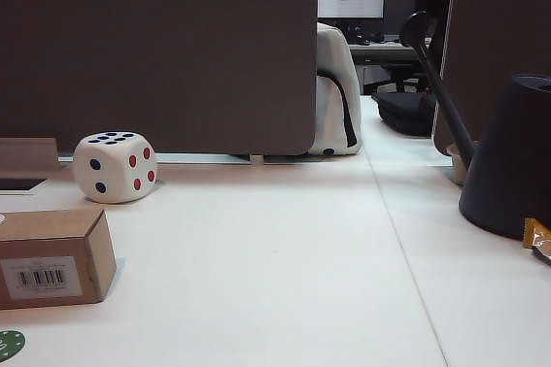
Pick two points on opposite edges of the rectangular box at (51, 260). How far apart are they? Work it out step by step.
Real size ≈ 8.9 cm
Endpoints: (49, 210), (54, 305)
Size in the image = √((54 - 49)² + (305 - 210)²) = 95 px
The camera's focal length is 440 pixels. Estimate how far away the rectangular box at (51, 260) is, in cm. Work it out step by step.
Distance from the camera = focal length × real size / size in the image = 440 × 8.9 / 95 = 41.2 cm
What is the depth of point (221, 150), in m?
0.74
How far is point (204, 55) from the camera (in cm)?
67.3
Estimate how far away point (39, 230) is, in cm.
38.1
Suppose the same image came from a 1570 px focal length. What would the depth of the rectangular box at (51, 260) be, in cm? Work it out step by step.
Distance from the camera = focal length × real size / size in the image = 1570 × 8.9 / 95 = 147.1 cm
